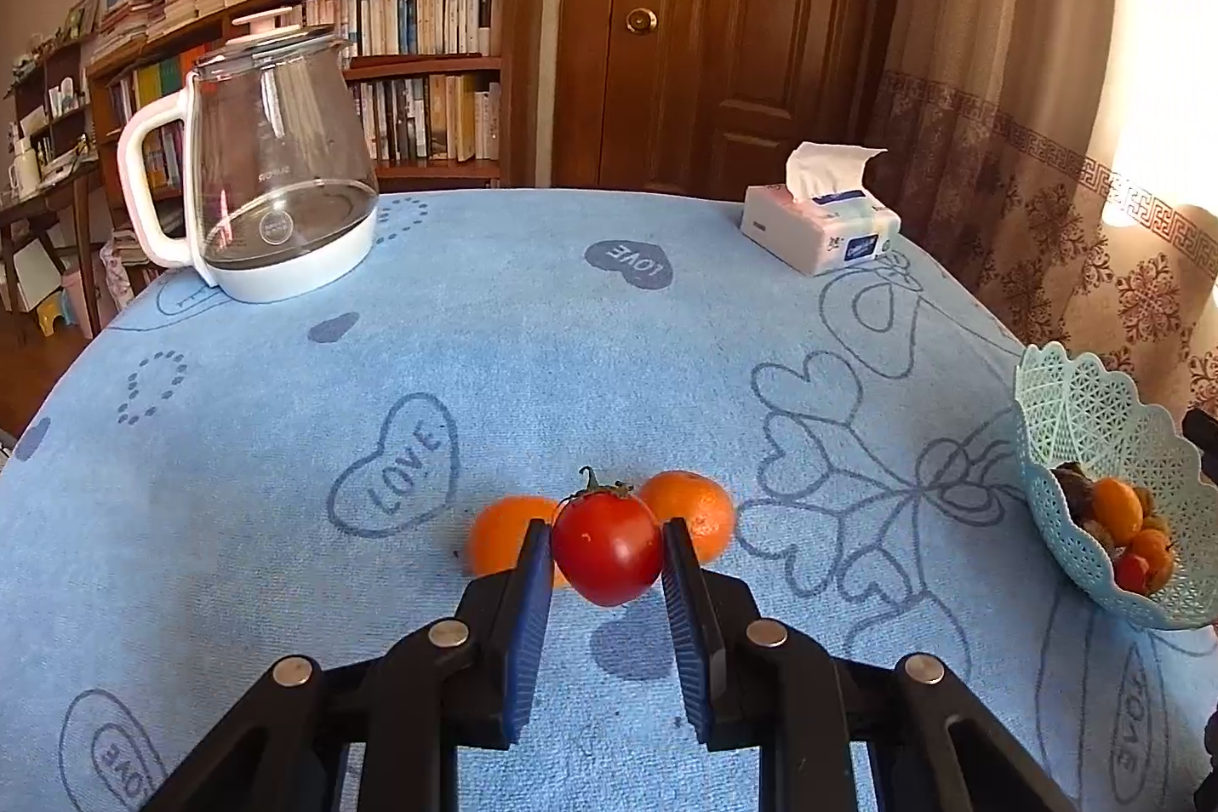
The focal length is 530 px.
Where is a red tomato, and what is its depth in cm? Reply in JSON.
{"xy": [604, 535], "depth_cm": 11.0}
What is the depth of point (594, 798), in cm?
12.8
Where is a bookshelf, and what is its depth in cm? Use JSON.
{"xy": [515, 66], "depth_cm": 97.9}
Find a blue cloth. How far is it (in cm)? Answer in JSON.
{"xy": [236, 485], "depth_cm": 19.7}
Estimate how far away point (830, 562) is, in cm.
20.0
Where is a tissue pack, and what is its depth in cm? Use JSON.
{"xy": [841, 228], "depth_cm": 37.7}
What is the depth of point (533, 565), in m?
0.101
